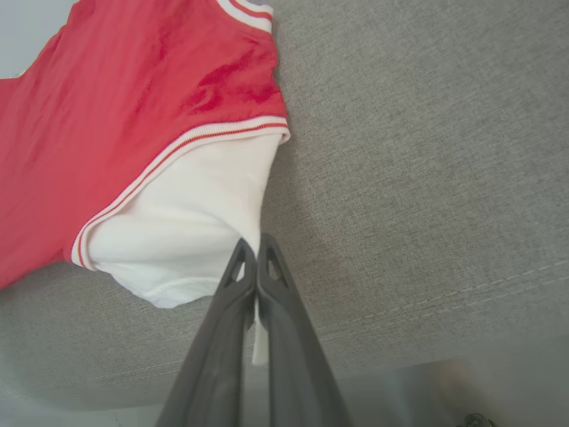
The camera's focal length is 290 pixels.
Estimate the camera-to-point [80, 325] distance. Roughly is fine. 20 centimeters
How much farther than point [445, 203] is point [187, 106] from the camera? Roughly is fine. 4 centimeters
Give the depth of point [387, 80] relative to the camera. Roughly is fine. 16 centimeters
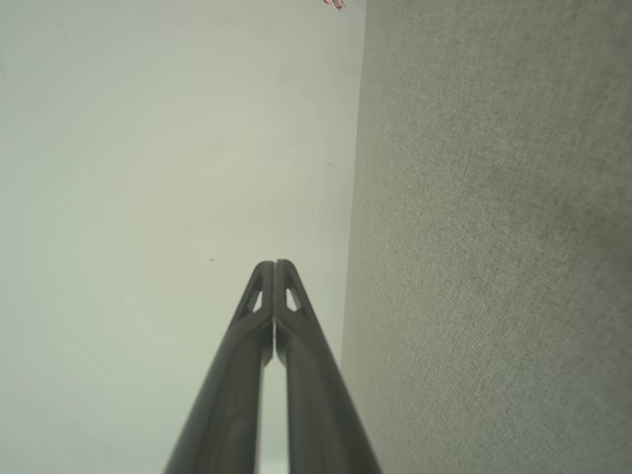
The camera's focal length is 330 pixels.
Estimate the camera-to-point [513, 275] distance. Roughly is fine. 17 centimeters
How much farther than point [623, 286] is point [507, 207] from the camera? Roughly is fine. 5 centimeters
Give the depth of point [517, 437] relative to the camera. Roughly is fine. 17 centimeters
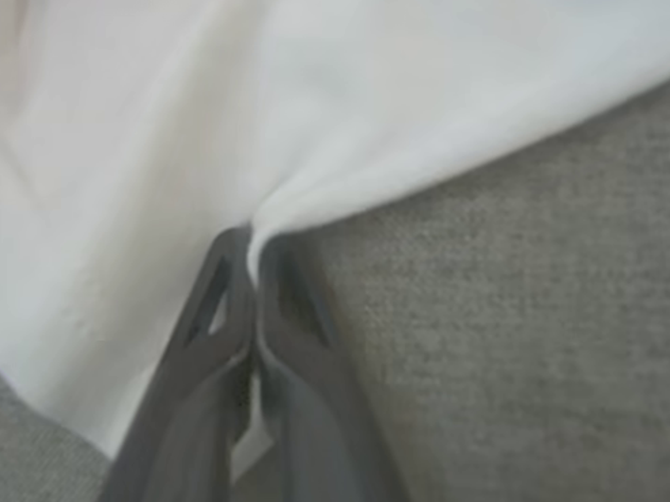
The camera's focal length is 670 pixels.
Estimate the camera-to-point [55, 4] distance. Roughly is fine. 13 centimeters
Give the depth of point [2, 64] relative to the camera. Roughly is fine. 12 centimeters
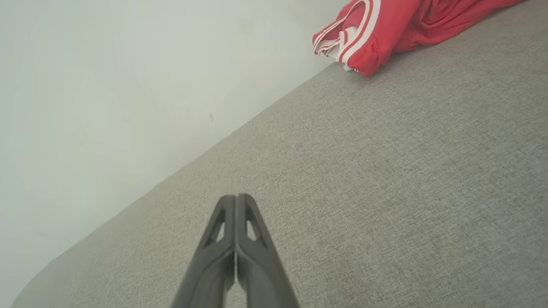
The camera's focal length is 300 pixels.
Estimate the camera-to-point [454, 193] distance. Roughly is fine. 19 centimeters
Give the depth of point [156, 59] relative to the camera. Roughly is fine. 58 centimeters
